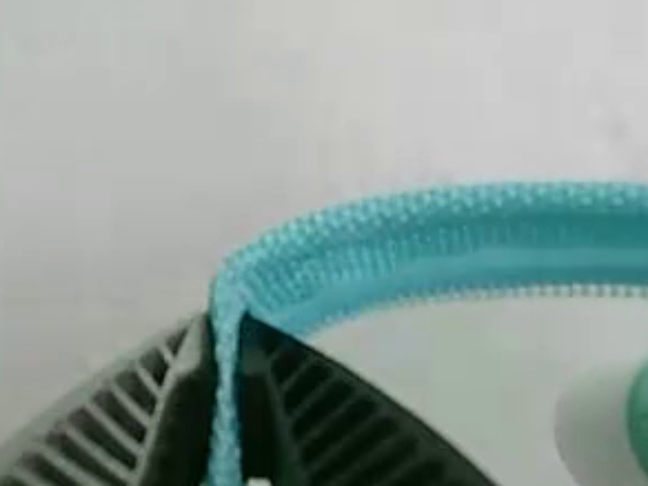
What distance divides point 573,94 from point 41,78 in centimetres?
18.8

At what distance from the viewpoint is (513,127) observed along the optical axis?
0.304m

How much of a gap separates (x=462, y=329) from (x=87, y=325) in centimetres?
12.2

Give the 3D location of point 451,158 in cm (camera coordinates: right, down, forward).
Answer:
(3.9, -2.6, 30.8)

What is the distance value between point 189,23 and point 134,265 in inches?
3.45

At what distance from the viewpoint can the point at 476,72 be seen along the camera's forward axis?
312 mm

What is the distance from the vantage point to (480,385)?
28.4 cm

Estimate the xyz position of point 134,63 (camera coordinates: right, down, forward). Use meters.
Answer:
(-0.067, -0.064, 0.349)

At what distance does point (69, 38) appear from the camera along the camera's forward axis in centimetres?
36.0

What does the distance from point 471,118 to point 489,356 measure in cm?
7.3

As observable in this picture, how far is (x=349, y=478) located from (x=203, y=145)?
0.245 meters

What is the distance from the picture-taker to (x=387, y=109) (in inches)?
12.53

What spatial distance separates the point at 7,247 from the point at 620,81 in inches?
8.25

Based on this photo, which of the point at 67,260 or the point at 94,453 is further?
the point at 67,260

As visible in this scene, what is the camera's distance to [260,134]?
329 millimetres

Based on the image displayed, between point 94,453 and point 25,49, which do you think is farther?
point 25,49

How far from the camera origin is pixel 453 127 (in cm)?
31.0

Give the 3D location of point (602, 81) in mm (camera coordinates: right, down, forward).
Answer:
(83, -48, 297)

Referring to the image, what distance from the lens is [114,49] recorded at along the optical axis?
35.3cm

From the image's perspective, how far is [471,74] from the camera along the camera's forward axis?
1.024 ft
